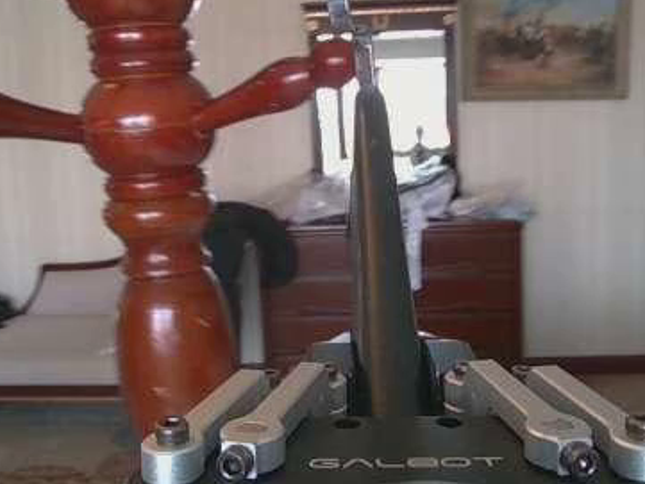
**Depth to pixel (474, 2), please. Answer in feet. Tell me briefly.**
In this image, the depth of pixel (474, 2) is roughly 11 ft.

**Distance of pixel (399, 27) relative to pixel (143, 245)? Answer in feet. Tell me briefly.**
The 3D distance between pixel (143, 245) and pixel (399, 27) comes to 10 ft.

**Estimate depth: pixel (8, 215). Answer in feet. Tell me briefly.**
From the viewpoint of this photo, pixel (8, 215) is 12 ft away.

**How far is it from pixel (481, 179) over to pixel (474, 2)? Answer in feet. Tell me briefly.**
The Euclidean distance from pixel (481, 179) to pixel (474, 2) measures 3 ft.

**From this vantage point, how far off is pixel (399, 27)? Answer in feet. Tell me briefly.**
From the viewpoint of this photo, pixel (399, 27) is 11 ft away.

